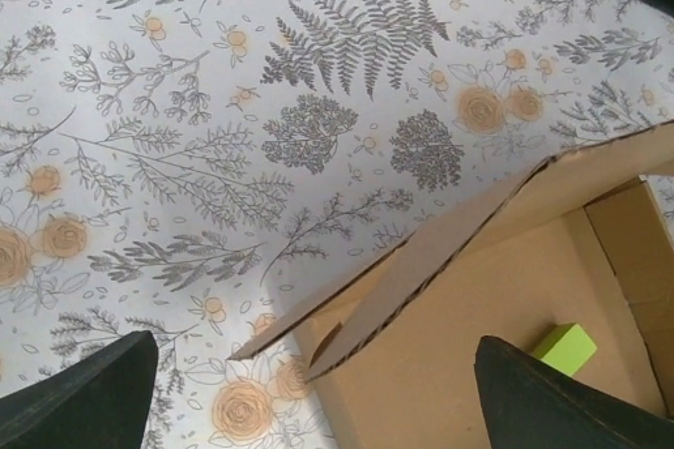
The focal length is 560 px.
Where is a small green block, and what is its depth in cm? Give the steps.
Pixel: (564, 351)
Edge pixels: (549, 333), (582, 366)
Apparent span = sqrt((582 - 549)**2 + (366 - 333)**2) = 47 px
Actual span ~ 3.2 cm
Depth = focal length * actual span / apparent span = 560 * 3.2 / 47 = 38.1 cm
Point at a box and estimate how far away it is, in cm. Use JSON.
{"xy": [549, 253], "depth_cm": 43.3}
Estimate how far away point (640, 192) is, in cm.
39.2
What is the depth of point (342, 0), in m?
0.43
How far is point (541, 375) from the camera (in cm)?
11.1
